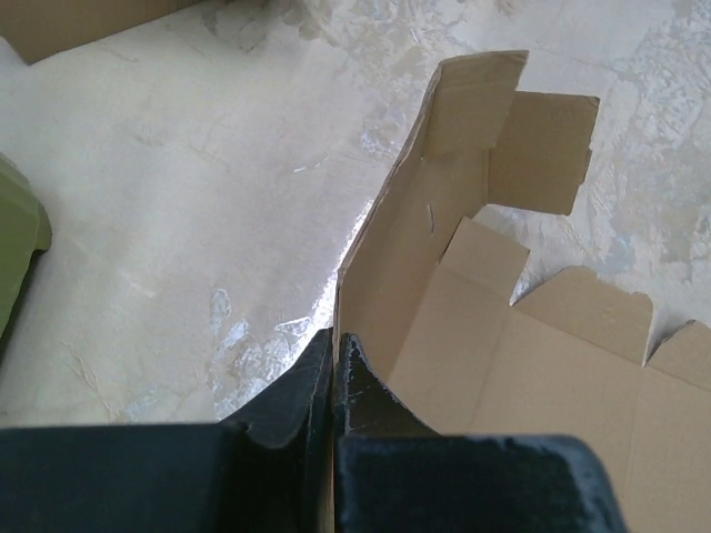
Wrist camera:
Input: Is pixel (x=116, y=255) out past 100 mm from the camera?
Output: Yes.
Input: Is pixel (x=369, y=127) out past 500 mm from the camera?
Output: No.
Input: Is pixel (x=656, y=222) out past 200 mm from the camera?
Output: Yes.
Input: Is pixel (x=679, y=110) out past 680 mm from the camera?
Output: No.
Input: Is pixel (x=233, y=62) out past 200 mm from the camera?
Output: Yes.
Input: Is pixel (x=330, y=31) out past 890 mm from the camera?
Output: No.
